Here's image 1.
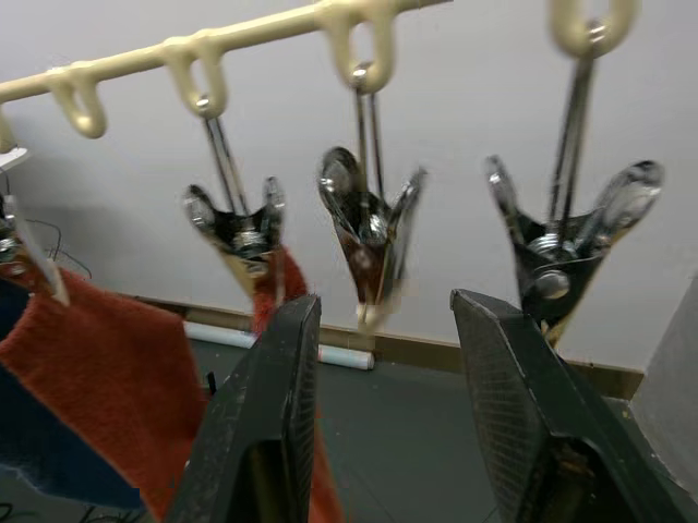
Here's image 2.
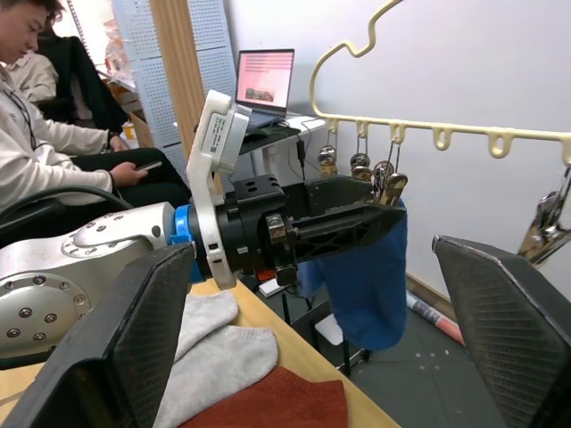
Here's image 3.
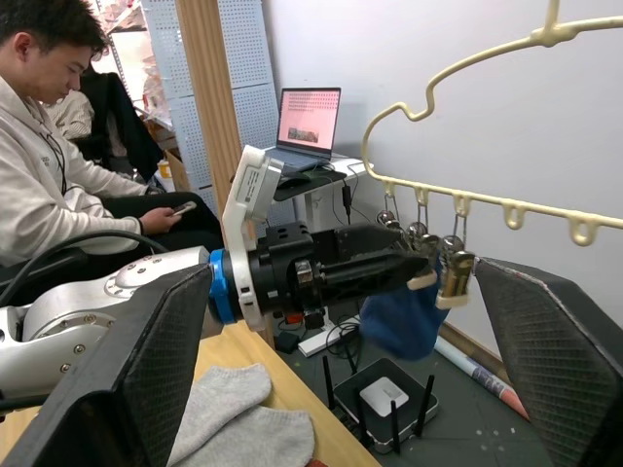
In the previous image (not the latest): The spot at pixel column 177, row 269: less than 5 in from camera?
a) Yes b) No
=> a)
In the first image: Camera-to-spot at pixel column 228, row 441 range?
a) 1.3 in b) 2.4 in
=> b)
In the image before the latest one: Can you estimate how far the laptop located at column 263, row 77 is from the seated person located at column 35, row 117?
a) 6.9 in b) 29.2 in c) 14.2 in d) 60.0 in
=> b)
